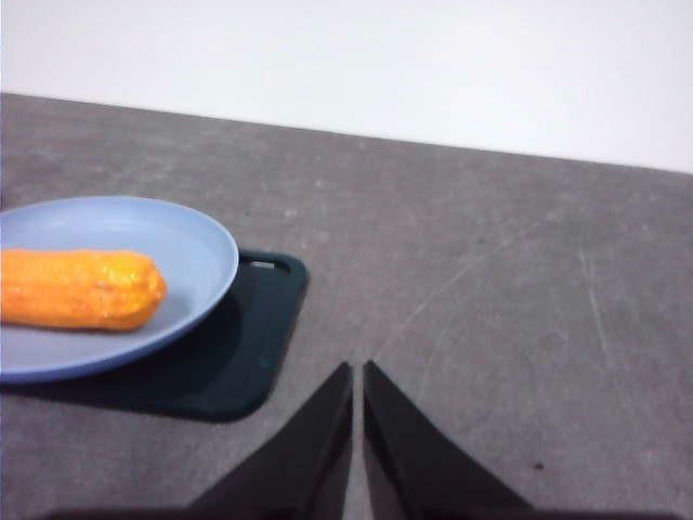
Farther one, the point at (207, 176) or the point at (524, 412)?
Options: the point at (524, 412) | the point at (207, 176)
the point at (207, 176)

Judging by depth only, is the point at (292, 29) nearer to the viewer than the point at (265, 446)?
Options: No | Yes
No

Work out whether the point at (450, 436) or the point at (532, 364) is the more distant one.
Options: the point at (532, 364) | the point at (450, 436)
the point at (532, 364)

How far from the camera would you say the point at (186, 310) is?
Options: 11.0cm | 6.4cm | 32.6cm | 18.9cm
32.6cm

